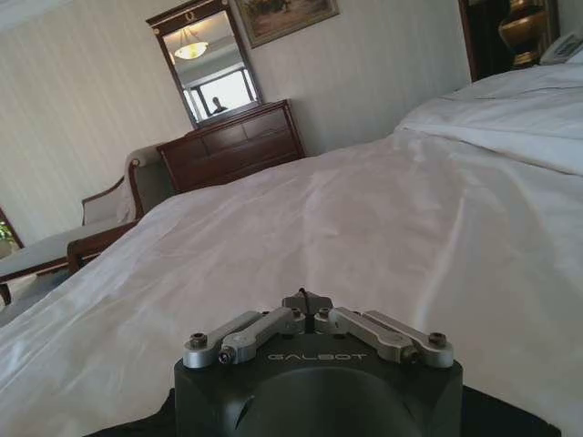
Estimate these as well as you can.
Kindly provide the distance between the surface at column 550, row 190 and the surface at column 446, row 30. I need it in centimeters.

313.4

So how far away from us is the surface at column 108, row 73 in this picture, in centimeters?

326.9

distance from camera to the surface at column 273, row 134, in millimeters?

2891

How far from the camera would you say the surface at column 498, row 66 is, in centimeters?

288.6

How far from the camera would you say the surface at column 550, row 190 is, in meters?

0.463

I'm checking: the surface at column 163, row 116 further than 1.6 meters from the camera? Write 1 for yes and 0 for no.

1

